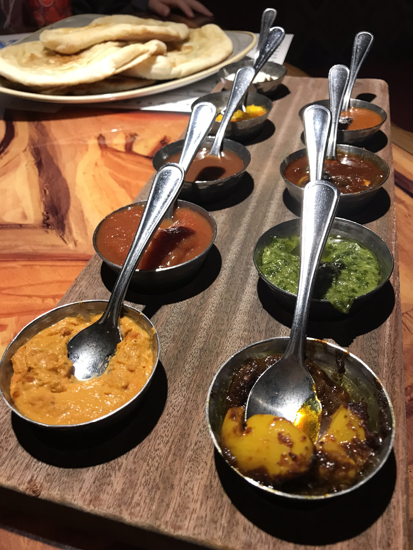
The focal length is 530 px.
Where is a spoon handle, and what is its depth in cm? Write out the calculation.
Position in the image: (310, 256)
Edges: (295, 359), (324, 181)
Size in the image = sqrt((324 - 295)^2 + (359 - 181)^2) = 180 px
Actual size: about 8.7 cm
Distance from the camera = focal length * actual size / size in the image = 530 * 8.7 / 180 = 25.6 cm
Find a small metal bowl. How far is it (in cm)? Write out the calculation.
Position in the image: (330, 364)
Edges: (211, 386), (392, 411)
Size in the image = sqrt((392 - 211)^2 + (411 - 386)^2) = 183 px
Actual size: about 8.0 cm
Distance from the camera = focal length * actual size / size in the image = 530 * 8.0 / 183 = 23.2 cm
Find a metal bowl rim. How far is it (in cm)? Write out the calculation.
Position in the image: (291, 494)
Edges: (209, 395), (387, 456)
Size in the image = sqrt((387 - 209)^2 + (456 - 395)^2) = 188 px
Actual size: about 7.0 cm
Distance from the camera = focal length * actual size / size in the image = 530 * 7.0 / 188 = 19.7 cm
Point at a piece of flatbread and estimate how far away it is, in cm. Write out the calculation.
Position in the image: (112, 33)
Edges: (39, 38), (187, 26)
Size in the image = sqrt((187 - 39)^2 + (38 - 26)^2) = 148 px
Actual size: about 14.9 cm
Distance from the camera = focal length * actual size / size in the image = 530 * 14.9 / 148 = 53.4 cm
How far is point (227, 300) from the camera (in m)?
0.295
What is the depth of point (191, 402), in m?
0.247
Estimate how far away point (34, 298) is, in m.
0.301
